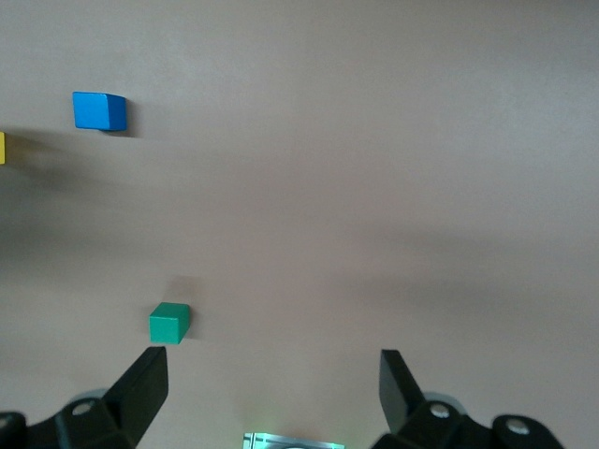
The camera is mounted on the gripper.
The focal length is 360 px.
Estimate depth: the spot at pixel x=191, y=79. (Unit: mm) 537 mm.
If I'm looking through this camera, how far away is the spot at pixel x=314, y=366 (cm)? 65.7 cm.
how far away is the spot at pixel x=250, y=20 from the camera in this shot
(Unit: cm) 51.4 cm.
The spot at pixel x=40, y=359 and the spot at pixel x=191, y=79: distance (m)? 0.581 m.
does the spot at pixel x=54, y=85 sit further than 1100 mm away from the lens No.
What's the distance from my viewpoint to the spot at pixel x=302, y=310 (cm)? 62.9 cm.
